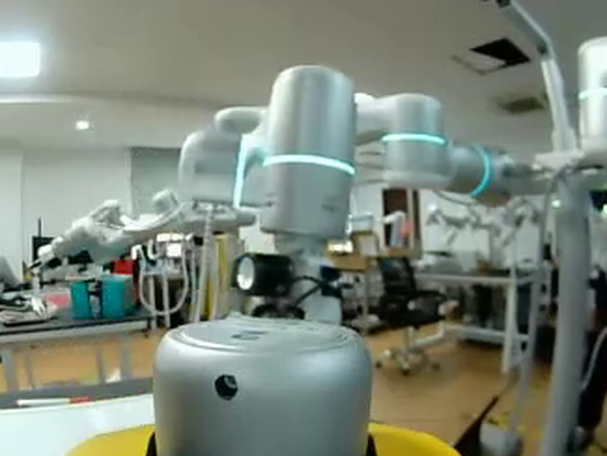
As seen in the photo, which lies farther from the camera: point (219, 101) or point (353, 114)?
Point (219, 101) is the farther one.
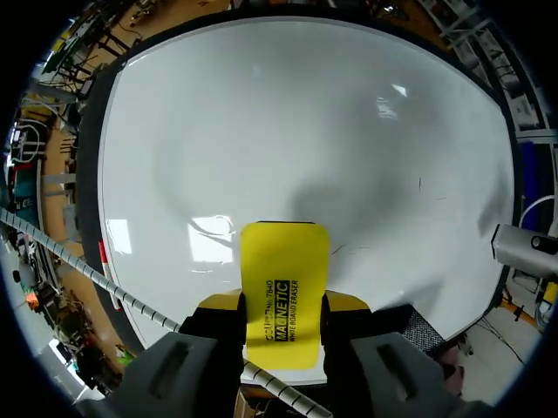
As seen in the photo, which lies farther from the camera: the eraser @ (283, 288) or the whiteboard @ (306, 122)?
The whiteboard is the farther one.
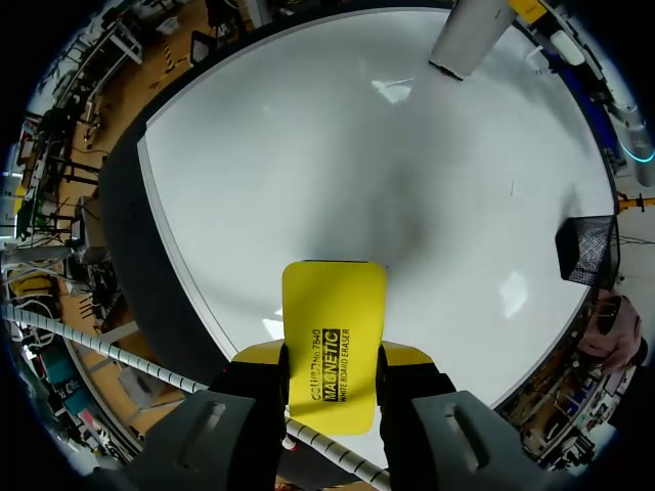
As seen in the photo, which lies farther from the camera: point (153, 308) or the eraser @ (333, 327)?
Point (153, 308) is the farther one.
